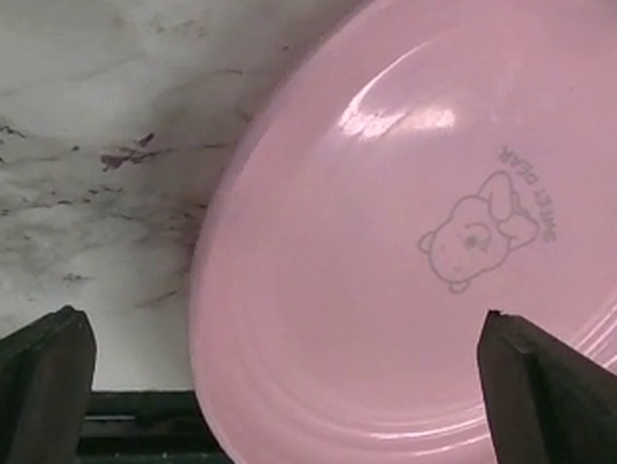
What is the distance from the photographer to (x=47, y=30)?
0.560 feet

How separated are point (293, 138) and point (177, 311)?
61 millimetres

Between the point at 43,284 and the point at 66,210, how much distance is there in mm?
23

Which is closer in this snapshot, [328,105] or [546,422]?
[546,422]

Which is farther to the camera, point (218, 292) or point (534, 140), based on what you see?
point (534, 140)

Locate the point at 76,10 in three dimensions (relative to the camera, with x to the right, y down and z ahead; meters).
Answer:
(-0.052, -0.049, 0.171)

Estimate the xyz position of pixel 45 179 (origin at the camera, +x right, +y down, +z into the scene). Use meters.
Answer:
(-0.065, -0.013, 0.188)

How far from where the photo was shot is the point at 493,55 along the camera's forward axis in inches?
8.41

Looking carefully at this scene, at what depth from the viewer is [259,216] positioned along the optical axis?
21.4 cm

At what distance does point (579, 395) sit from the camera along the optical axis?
97 millimetres

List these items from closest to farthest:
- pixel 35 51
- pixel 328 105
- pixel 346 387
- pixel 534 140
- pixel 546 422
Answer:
1. pixel 546 422
2. pixel 35 51
3. pixel 328 105
4. pixel 534 140
5. pixel 346 387

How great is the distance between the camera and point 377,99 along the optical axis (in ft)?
0.68

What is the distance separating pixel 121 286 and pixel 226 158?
0.05 meters

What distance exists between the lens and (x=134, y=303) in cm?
21.4

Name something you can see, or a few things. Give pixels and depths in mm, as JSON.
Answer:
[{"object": "pink plate", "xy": [507, 189], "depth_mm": 240}]

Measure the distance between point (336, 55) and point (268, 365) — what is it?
100 mm

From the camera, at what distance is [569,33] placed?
0.717ft

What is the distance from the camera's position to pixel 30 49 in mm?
171
